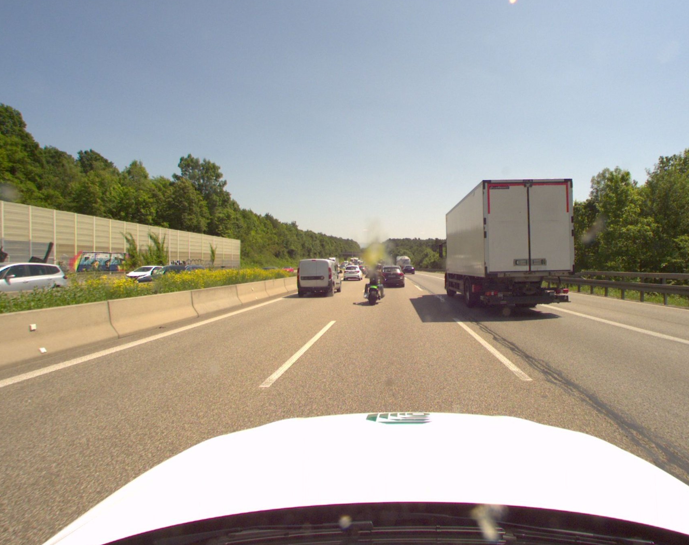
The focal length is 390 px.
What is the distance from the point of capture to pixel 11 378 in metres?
6.22

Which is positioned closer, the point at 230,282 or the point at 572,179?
the point at 572,179

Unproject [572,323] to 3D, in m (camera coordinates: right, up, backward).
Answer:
(5.87, -1.28, -9.40)

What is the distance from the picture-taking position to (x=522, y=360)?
5.91m

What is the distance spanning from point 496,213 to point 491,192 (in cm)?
65

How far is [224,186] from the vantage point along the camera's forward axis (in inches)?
2761

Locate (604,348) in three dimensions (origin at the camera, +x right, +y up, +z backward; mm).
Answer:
(4646, -1340, -6454)

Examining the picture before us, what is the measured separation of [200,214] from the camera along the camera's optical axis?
64.1 metres

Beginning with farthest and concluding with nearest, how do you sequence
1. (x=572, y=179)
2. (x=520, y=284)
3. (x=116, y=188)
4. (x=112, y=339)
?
(x=116, y=188) > (x=520, y=284) > (x=572, y=179) > (x=112, y=339)

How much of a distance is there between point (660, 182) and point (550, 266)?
2292 centimetres

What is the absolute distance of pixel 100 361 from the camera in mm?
7134

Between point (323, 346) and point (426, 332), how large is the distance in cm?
248

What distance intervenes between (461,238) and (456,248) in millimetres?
1269

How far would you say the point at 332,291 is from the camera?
19596mm

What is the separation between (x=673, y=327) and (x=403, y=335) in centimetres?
642

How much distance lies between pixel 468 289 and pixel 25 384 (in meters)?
11.7

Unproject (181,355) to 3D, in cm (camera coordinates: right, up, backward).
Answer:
(-281, -144, -738)

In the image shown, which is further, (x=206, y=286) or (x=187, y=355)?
(x=206, y=286)

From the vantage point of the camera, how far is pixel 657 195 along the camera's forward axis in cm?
2431

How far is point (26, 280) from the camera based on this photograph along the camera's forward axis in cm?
1668

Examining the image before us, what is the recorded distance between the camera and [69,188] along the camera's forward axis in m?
50.9

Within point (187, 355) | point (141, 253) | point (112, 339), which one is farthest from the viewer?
point (141, 253)

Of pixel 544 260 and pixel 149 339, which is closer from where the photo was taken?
pixel 149 339
